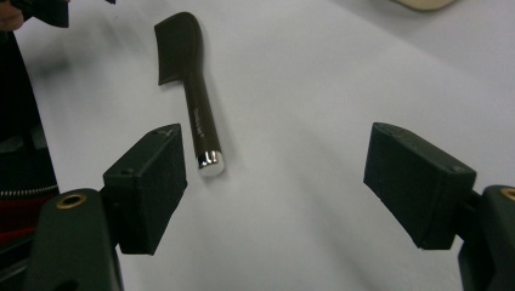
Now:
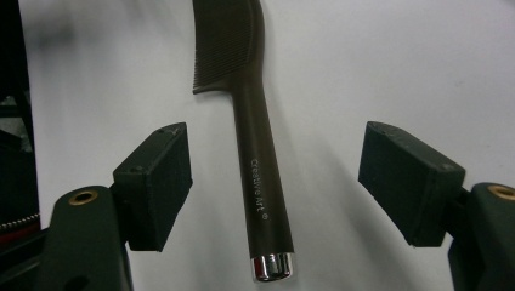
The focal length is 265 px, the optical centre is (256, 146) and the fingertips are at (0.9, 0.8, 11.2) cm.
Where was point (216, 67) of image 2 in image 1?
[173, 66]
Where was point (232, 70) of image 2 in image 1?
[182, 66]
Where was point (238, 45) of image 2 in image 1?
[186, 51]
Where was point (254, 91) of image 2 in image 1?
[196, 75]
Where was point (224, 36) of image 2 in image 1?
[176, 48]
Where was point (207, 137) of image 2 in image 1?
[170, 115]
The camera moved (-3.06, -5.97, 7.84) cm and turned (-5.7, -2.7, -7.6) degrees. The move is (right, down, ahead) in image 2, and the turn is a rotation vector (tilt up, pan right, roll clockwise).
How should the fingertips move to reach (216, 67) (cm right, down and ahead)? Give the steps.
Match in image 1: (173, 66)
Lens distortion: small
With the camera's turn undone = (173, 66) rotated by (5.7, 2.7, 7.6) degrees = (197, 28)
Shift in y = 28 - 67 = -39 px
Pixels from centre = 28 - 146 = -118 px
Depth = (focal length * move down - pixels from centre * move ahead) / shift = (265 * (-5.97) - (-118) * 7.84) / (-39) = (-1582.05 - (-925.12)) / (-39) = -656.93 / (-39) = 16.8 cm
Right of the camera = (x - centre x) * depth / focal length = (216 - 256) * 16.8 / 265 = -2.5 cm
Down from the camera = (y - centre y) * depth / focal length = (67 - 146) * 16.8 / 265 = -5.0 cm
From the fingertips = (right, down, depth) - fingertips = (-2.5, -5.0, 16.8) - (0.9, 0.8, 11.2) = (-3.4, -5.8, 5.6) cm
If I closed now, would that point be between the fingertips? no
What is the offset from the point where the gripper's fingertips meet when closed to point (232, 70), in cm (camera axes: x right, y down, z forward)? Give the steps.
Match in image 1: (182, 66)
Lens distortion: small
With the camera's turn undone = (182, 66) rotated by (5.7, 2.7, 7.6) degrees = (206, 29)
Shift in y = 29 - 70 = -41 px
Pixels from centre = 29 - 146 = -117 px
Depth = (focal length * move down - pixels from centre * move ahead) / shift = (265 * (-5.97) - (-117) * 7.84) / (-41) = (-1582.05 - (-917.28)) / (-41) = -664.77 / (-41) = 16.2 cm
Right of the camera = (x - centre x) * depth / focal length = (232 - 256) * 16.2 / 265 = -1.5 cm
Down from the camera = (y - centre y) * depth / focal length = (70 - 146) * 16.2 / 265 = -4.6 cm
From the fingertips = (right, down, depth) - fingertips = (-1.5, -4.6, 16.2) - (0.9, 0.8, 11.2) = (-2.4, -5.4, 5.0) cm
If I closed now, would that point be between the fingertips? no
